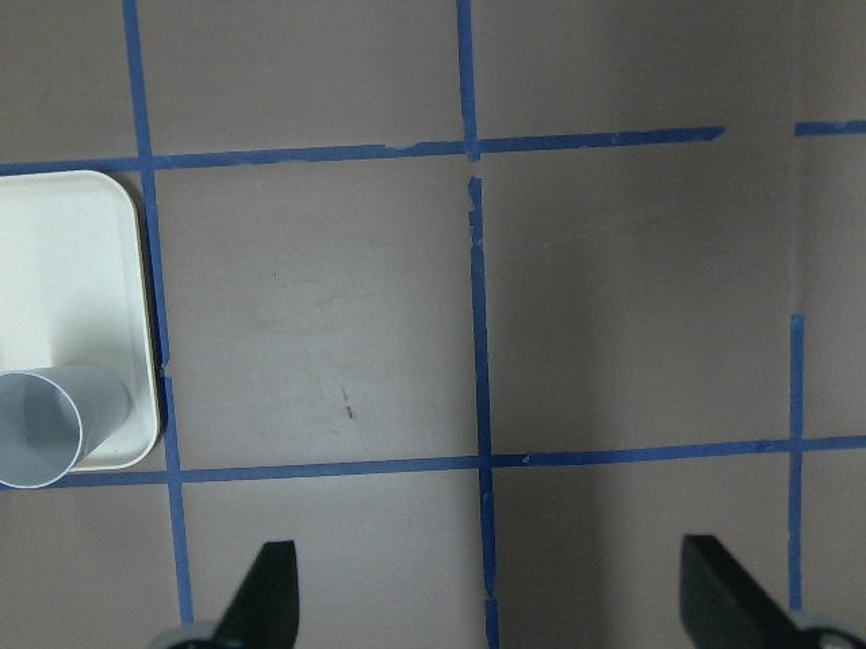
The lateral move that lines the hand up with the cup located at (61, 433) is 29.2 centimetres left.
Looking down the gripper's axis, the fingertips are behind the cup located at (61, 433) by 29.5 centimetres.
